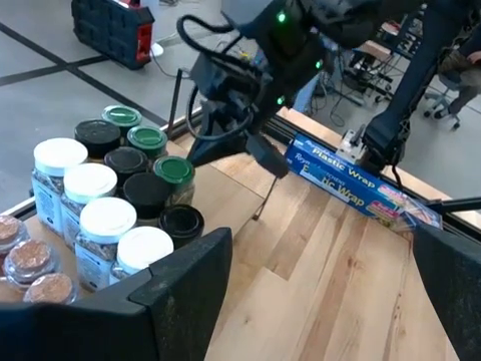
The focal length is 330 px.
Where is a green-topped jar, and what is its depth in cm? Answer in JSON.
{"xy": [145, 136], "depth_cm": 38.2}
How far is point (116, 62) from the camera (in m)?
2.38
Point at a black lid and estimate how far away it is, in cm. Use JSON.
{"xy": [97, 133], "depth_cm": 35.5}
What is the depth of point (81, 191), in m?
0.30
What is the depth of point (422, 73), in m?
0.56
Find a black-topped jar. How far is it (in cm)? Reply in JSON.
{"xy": [125, 159], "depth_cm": 34.7}
